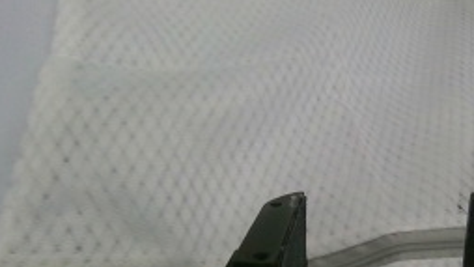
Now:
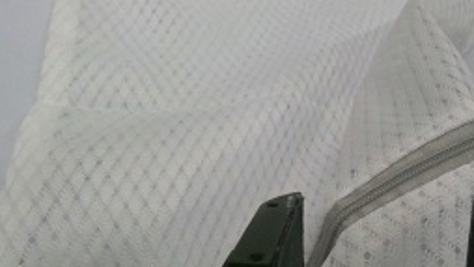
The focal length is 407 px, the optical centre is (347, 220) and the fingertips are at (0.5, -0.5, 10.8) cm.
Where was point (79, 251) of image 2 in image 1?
[98, 189]
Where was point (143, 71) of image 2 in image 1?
[151, 31]
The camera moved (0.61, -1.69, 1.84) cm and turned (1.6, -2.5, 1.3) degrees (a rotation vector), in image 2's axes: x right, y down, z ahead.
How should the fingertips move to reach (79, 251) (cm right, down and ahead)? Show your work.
In image 1: (98, 189)
Lens distortion: small
Corrected for the turn = (98, 189) rotated by (-1.6, 2.5, -1.3) degrees = (122, 206)
Parallax in y = 206 - 251 = -45 px
Pixels from centre = 206 - 220 = -14 px
Depth = (focal length * move down - pixels from centre * move ahead) / parallax = (407 * (-1.69) - (-14) * 1.84) / (-45) = (-687.83 - (-25.76)) / (-45) = -662.07 / (-45) = 14.7 cm
Right of the camera = (x - centre x) * depth / focal length = (79 - 347) * 14.7 / 407 = -9.7 cm
Down from the camera = (y - centre y) * depth / focal length = (251 - 220) * 14.7 / 407 = 1.1 cm
From the fingertips = (right, down, depth) - fingertips = (-9.7, 1.1, 14.7) - (0.5, -0.5, 10.8) = (-10.2, 1.6, 3.9) cm
Would the fingertips close on that exact spot? no
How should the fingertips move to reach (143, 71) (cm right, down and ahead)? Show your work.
In image 1: (151, 31)
Lens distortion: small
Corrected for the turn = (151, 31) rotated by (-1.6, 2.5, -1.3) degrees = (171, 52)
Parallax in x = 171 - 143 = 28 px
Pixels from centre = 171 - 347 = -176 px
Depth = (focal length * move right - pixels from centre * move ahead) / parallax = (407 * 0.61 - (-176) * 1.84) / 28 = (248.27 - (-323.84)) / 28 = 572.11 / 28 = 20.4 cm
Right of the camera ≈ -10.3 cm
Down from the camera ≈ -7.6 cm
From the fingertips = (right, down, depth) - fingertips = (-10.3, -7.6, 20.4) - (0.5, -0.5, 10.8) = (-10.8, -7.1, 9.6) cm
Would the fingertips close on that exact spot? no
